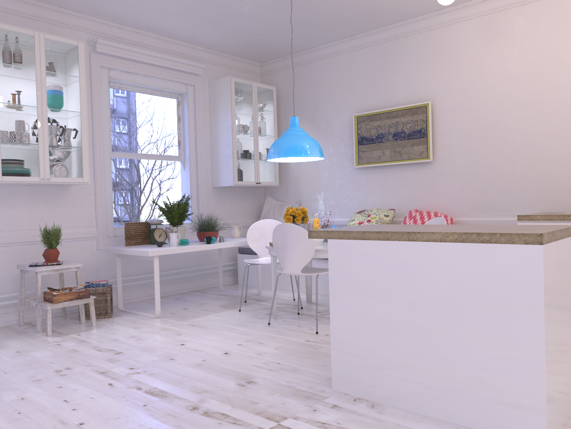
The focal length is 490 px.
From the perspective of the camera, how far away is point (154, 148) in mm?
5753

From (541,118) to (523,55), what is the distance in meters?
0.63

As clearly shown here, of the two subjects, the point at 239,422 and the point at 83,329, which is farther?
the point at 83,329

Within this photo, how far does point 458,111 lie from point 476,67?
1.49 feet

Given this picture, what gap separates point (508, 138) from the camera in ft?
15.6

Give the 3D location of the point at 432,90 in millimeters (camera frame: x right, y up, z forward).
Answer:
(1560, 1307, 5231)

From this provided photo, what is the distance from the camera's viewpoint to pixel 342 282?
255 cm

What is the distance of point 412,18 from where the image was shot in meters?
5.27

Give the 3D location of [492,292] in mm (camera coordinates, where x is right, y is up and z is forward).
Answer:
(857, -323, 2051)

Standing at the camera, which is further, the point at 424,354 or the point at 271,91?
the point at 271,91

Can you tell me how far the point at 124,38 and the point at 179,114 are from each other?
3.51 ft

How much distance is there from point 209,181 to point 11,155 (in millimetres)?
2475

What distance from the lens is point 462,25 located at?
5001 mm

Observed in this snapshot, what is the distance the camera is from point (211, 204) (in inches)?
244

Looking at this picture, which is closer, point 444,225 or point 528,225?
point 528,225

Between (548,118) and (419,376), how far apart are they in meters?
3.28

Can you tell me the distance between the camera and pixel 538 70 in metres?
4.55

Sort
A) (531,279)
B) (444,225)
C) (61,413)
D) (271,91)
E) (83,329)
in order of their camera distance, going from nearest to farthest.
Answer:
(531,279), (61,413), (444,225), (83,329), (271,91)

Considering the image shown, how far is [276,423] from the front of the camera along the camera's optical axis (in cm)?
223

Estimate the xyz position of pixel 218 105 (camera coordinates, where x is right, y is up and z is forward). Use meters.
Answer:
(-0.82, 1.34, 6.07)

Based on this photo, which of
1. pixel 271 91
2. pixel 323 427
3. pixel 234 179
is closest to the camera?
pixel 323 427

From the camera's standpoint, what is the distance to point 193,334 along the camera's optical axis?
3856mm

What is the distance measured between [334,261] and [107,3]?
362 centimetres
